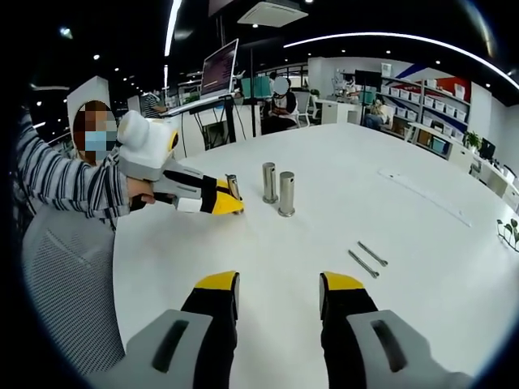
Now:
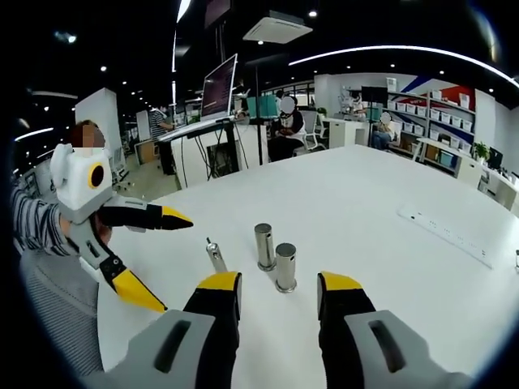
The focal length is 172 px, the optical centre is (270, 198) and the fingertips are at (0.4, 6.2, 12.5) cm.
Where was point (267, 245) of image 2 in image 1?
[271, 179]
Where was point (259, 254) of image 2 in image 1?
[264, 191]
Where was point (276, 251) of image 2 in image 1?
[279, 179]
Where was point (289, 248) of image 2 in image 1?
[290, 173]
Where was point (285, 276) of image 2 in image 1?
[286, 200]
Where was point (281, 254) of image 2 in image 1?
[283, 177]
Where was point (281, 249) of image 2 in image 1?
[283, 175]
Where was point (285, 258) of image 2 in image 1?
[286, 180]
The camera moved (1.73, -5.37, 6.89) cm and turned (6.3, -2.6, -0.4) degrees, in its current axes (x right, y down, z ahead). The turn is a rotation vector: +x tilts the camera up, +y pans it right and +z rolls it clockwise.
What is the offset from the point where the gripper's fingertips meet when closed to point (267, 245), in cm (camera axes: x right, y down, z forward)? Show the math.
Same point in image 1: (271, 179)
Lens distortion: small
With the camera's turn undone = (271, 179) rotated by (-6.3, 2.6, 0.4) degrees = (279, 198)
Disparity in y = 198 - 245 = -47 px
Pixels from centre = 198 - 198 = 0 px
Depth = (focal length * move down - pixels from centre * move ahead) / disparity = (172 * (-5.37) - 0 * 6.89) / (-47) = (-923.64 - 0) / (-47) = -923.64 / (-47) = 19.7 cm
Right of the camera = (x - centre x) * depth / focal length = (267 - 270) * 19.7 / 172 = -0.3 cm
Down from the camera = (y - centre y) * depth / focal length = (245 - 198) * 19.7 / 172 = 5.4 cm
Offset = (right, down, depth) - fingertips = (-0.3, 5.4, 19.7) - (0.4, 6.2, 12.5) = (-0.7, -0.8, 7.2) cm
Between the fingers? no
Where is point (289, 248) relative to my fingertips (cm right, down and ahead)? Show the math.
Same point in image 1: (290, 173)
Lens distortion: small
With the camera's turn undone = (290, 173) rotated by (-6.3, 2.6, 0.4) degrees = (298, 192)
Disparity in y = 192 - 248 = -56 px
Pixels from centre = 192 - 198 = -6 px
Depth = (focal length * move down - pixels from centre * move ahead) / disparity = (172 * (-5.37) - (-6) * 6.89) / (-56) = (-923.64 - (-41.34)) / (-56) = -882.3 / (-56) = 15.8 cm
Right of the camera: about 1.9 cm
Down from the camera: about 4.8 cm
Offset = (right, down, depth) - fingertips = (1.9, 4.8, 15.8) - (0.4, 6.2, 12.5) = (1.5, -1.4, 3.3) cm
Between the fingers? no
